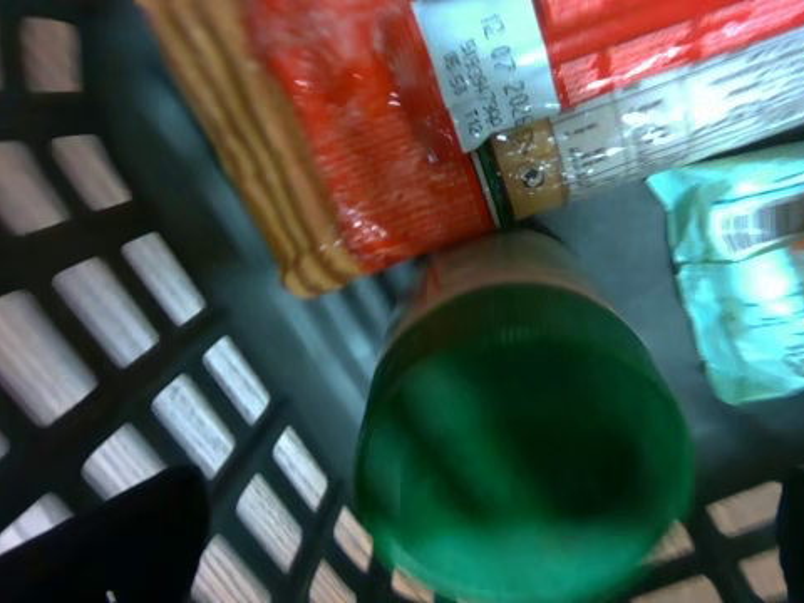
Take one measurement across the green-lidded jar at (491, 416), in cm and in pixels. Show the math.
Actual span ≈ 5.6 cm
Edge pixels: (365, 416), (680, 416)
Span in the image = 680 - 365 = 315 px
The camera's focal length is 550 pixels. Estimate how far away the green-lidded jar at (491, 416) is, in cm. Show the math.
Depth = focal length × actual span / span in the image = 550 × 5.6 / 315 = 9.8 cm
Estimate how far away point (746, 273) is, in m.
0.16
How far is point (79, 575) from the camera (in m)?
0.07
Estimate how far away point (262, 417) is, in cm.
16.3
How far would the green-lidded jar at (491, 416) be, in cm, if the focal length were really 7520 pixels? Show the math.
Depth = focal length × actual span / span in the image = 7520 × 5.6 / 315 = 133.7 cm
